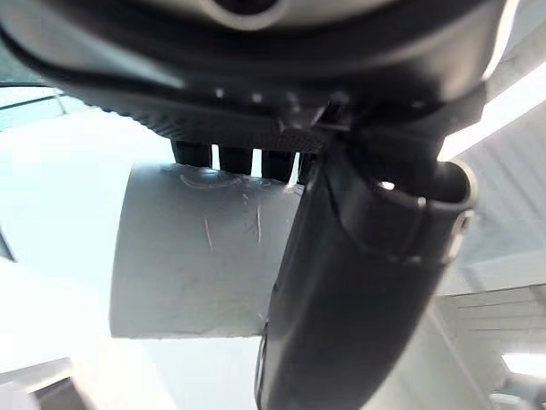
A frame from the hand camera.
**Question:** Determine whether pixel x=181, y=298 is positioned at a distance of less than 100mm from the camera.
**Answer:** Yes

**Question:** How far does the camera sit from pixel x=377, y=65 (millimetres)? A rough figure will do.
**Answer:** 43

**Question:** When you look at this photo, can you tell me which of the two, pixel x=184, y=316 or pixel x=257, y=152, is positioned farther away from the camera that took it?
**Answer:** pixel x=257, y=152

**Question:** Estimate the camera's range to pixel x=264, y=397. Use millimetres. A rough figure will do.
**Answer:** 83

